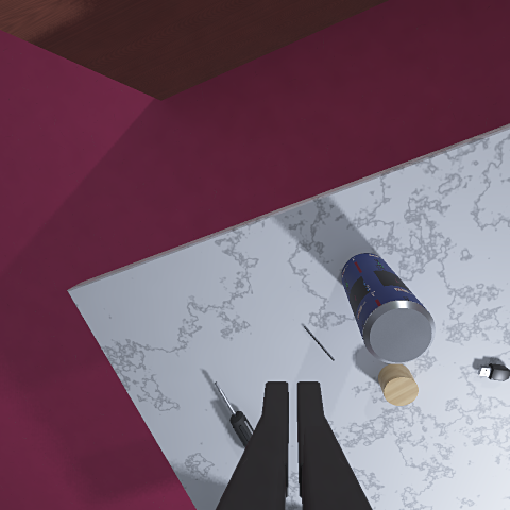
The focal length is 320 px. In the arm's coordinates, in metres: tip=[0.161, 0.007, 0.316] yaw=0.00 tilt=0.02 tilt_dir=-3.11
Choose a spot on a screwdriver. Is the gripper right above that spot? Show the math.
Screwdriver: pixel (238, 421)
Spot straight below the gripper: (296, 247)
Offset right in the image ≈ -0.072 m
Offset up in the image ≈ -0.220 m
Image right, in the arm's axes = (cos(yaw), sin(yaw)) = (cos(0.00), sin(0.00)) = (1.000, 0.000)
Image up, in the arm's axes = (-sin(yaw), cos(yaw)) = (0.000, 1.000)
Move = offset right · image right + offset up · image up = -0.072 · (1.000, 0.000) + (-0.220) · (0.000, 1.000) = (-0.072, -0.220) m
Target = tip + move = (0.161, 0.007) + (-0.072, -0.220) = (0.089, -0.213) m
Distance to move = √((-0.072)² + (-0.220)²) = 0.231 m
Lined up (within 0.02 m)? 0.231 ≥ 0.02, so no
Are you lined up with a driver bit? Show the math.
Driver bit: pixel (319, 343)
Spot straight below the gripper: (296, 247)
Offset right in the image ≈ 0.028 m
Offset up in the image ≈ -0.118 m
Image right, in the arm's axes = (cos(yaw), sin(yaw)) = (cos(0.00), sin(0.00)) = (1.000, 0.000)
Image up, in the arm's axes = (-sin(yaw), cos(yaw)) = (0.000, 1.000)
Move = offset right · image right + offset up · image up = 0.028 · (1.000, 0.000) + (-0.118) · (0.000, 1.000) = (0.028, -0.118) m
Target = tip + move = (0.161, 0.007) + (0.028, -0.118) = (0.189, -0.111) m
Distance to move = √(0.028² + (-0.118)²) = 0.121 m
Lined up (within 0.02 m)? 0.121 ≥ 0.02, so no
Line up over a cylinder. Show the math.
Cylinder: pixel (397, 385)
Spot straight below the gripper: (296, 247)
Offset right in the image ≈ 0.117 m
Offset up in the image ≈ -0.157 m
Image right, in the arm's axes = (cos(yaw), sin(yaw)) = (cos(0.00), sin(0.00)) = (1.000, 0.000)
Image up, in the arm's axes = (-sin(yaw), cos(yaw)) = (0.000, 1.000)
Move = offset right · image right + offset up · image up = 0.117 · (1.000, 0.000) + (-0.157) · (0.000, 1.000) = (0.117, -0.157) m
Target = tip + move = (0.161, 0.007) + (0.117, -0.157) = (0.278, -0.150) m
Distance to move = √(0.117² + (-0.157)²) = 0.196 m
Lined up already (within 0.02 m)? 0.196 ≥ 0.02, so no
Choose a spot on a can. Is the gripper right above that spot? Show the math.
Can: pixel (387, 310)
Spot straight below the gripper: (296, 247)
Offset right in the image ≈ 0.066 m
Offset up in the image ≈ -0.011 m
Image right, in the arm's axes = (cos(yaw), sin(yaw)) = (cos(0.00), sin(0.00)) = (1.000, 0.000)
Image up, in the arm's axes = (-sin(yaw), cos(yaw)) = (0.000, 1.000)
Move = offset right · image right + offset up · image up = 0.066 · (1.000, 0.000) + (-0.011) · (0.000, 1.000) = (0.066, -0.011) m
Target = tip + move = (0.161, 0.007) + (0.066, -0.011) = (0.227, -0.004) m
Distance to move = √(0.066² + (-0.011)²) = 0.067 m
Lined up (within 0.02 m)? 0.067 ≥ 0.02, so no
